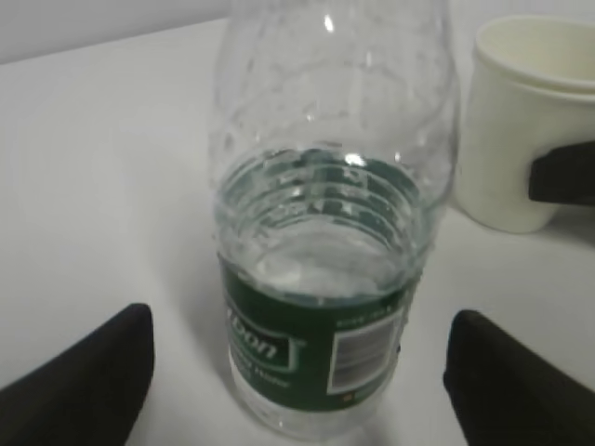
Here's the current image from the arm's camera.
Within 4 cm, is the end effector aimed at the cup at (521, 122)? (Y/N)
N

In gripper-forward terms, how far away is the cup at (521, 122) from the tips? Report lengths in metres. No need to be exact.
Along the gripper's pointing direction, the cup at (521, 122) lies ahead of the fingertips by 0.09 m.

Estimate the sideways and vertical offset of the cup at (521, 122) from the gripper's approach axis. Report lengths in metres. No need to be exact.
The in-plane displacement from the gripper axis to the cup at (521, 122) amounts to 0.09 m right and 0.04 m up.

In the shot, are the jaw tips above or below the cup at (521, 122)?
The jaw tips appear below the cup at (521, 122) in the shot.

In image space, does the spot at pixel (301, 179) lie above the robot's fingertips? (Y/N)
Y.

